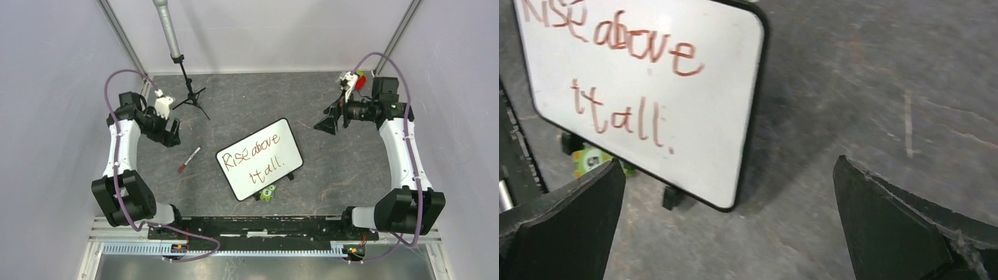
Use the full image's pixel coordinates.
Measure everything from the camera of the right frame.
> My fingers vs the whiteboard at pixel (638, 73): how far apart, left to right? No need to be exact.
9 cm to the left
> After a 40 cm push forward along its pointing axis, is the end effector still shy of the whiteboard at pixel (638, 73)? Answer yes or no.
no
